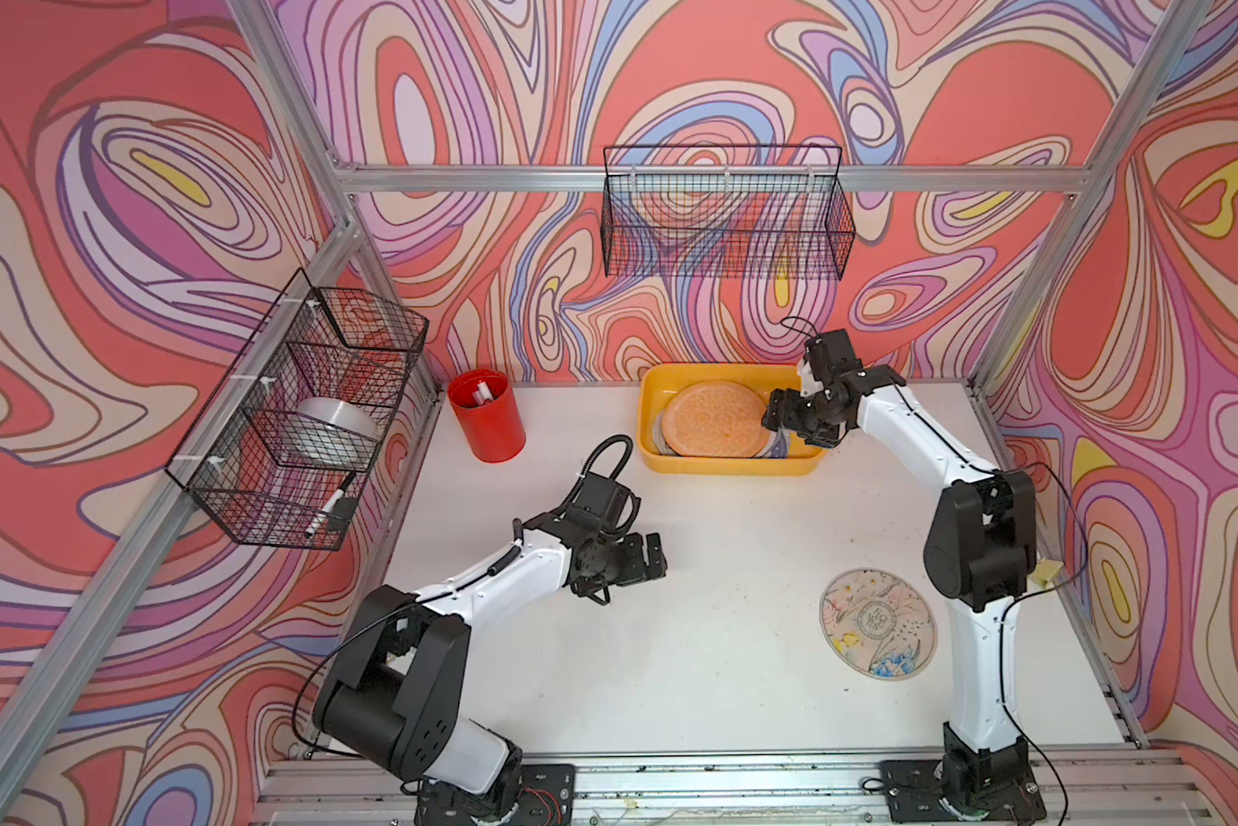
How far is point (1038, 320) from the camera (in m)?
1.072
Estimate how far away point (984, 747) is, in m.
0.643
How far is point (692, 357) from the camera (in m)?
1.222
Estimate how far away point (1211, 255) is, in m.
0.723
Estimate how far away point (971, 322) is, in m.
1.162
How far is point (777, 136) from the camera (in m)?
0.892
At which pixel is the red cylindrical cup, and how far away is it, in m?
(486, 403), 1.020 m
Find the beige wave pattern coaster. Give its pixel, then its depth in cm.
(875, 622), 89.8 cm
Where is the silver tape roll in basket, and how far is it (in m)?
(326, 432), 0.709 m
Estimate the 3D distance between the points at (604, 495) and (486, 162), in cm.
58.2
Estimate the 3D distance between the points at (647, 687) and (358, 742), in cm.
47.2
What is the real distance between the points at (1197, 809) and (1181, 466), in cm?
44.8
